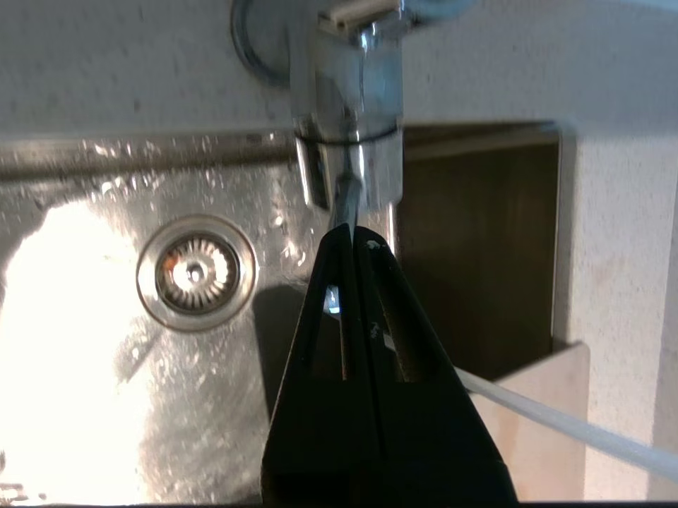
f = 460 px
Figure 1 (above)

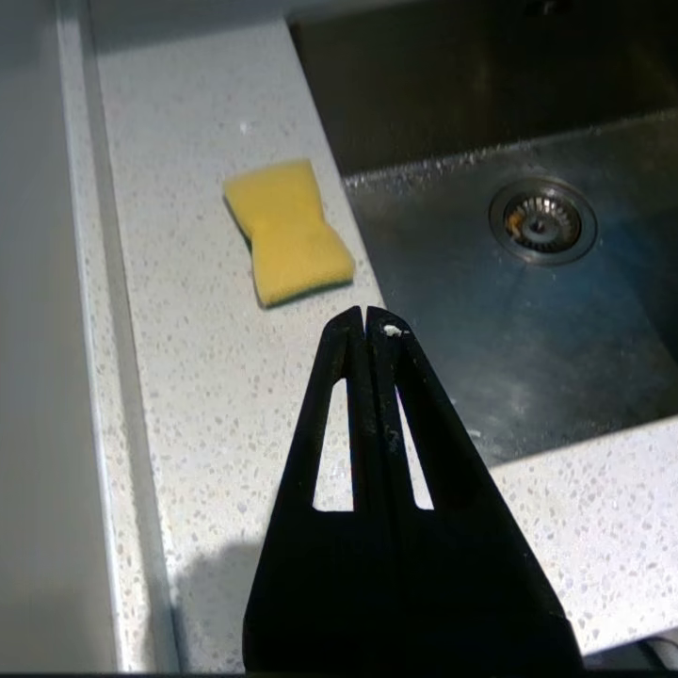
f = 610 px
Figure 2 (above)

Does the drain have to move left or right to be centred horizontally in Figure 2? left
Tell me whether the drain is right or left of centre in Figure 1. left
